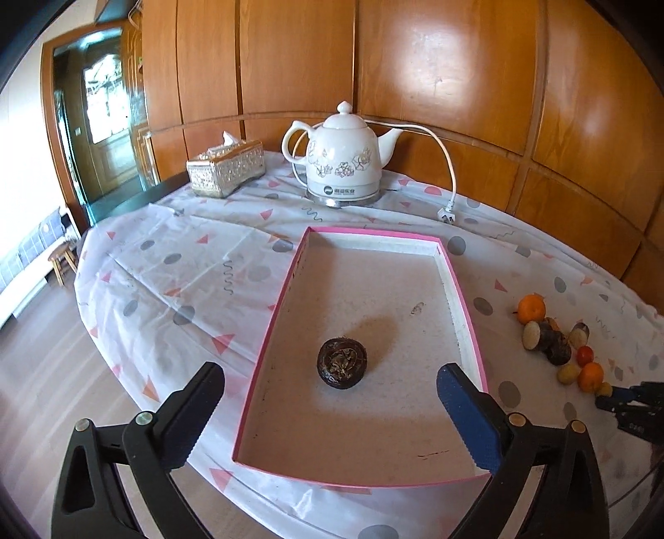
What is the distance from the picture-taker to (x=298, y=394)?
202mm

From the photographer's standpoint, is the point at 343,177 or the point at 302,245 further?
the point at 343,177

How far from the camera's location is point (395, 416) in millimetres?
187

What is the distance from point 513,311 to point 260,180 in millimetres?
586

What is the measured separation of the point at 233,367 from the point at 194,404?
15.3 cm

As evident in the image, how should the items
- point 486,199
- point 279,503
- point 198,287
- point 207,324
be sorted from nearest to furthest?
point 279,503 < point 207,324 < point 198,287 < point 486,199

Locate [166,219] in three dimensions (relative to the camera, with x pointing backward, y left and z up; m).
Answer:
(-0.455, 0.353, 0.150)

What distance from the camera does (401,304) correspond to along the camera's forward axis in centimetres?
27.9

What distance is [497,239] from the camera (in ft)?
1.31

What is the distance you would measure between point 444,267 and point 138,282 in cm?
43.5

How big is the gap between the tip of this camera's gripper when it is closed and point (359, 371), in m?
0.08

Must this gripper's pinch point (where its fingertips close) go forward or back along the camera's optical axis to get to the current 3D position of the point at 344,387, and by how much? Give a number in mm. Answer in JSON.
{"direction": "forward", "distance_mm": 66}

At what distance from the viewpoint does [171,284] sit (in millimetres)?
305

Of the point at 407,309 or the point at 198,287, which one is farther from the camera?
the point at 198,287

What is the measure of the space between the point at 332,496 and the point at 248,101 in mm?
863

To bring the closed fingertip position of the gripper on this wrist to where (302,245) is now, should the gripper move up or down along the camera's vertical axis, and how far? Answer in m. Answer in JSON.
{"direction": "up", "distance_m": 0.091}

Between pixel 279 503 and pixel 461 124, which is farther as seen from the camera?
pixel 461 124

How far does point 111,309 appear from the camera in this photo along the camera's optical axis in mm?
273

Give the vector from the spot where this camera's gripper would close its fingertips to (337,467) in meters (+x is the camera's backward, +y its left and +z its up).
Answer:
(-0.026, -0.006, -0.098)

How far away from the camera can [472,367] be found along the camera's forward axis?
0.20 m

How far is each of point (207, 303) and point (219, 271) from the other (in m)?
0.06

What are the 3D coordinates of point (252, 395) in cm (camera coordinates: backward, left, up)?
(-17.7, 5.9, -8.2)

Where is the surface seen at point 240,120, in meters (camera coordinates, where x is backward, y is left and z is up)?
(-0.632, 0.279, 0.525)

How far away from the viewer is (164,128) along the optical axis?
2.682 ft

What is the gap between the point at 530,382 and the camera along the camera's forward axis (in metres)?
0.20

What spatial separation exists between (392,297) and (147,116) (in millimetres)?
1440

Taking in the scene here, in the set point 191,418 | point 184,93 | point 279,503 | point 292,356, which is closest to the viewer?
point 191,418
